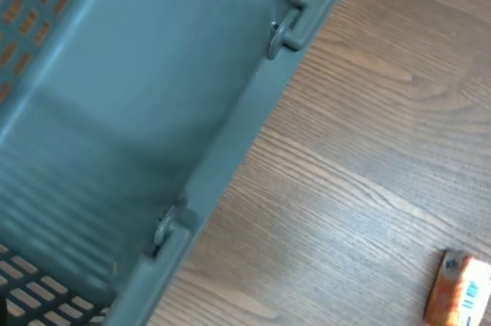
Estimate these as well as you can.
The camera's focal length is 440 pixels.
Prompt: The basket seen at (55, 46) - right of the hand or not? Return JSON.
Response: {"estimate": false}

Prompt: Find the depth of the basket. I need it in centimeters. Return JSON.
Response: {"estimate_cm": 47.0}

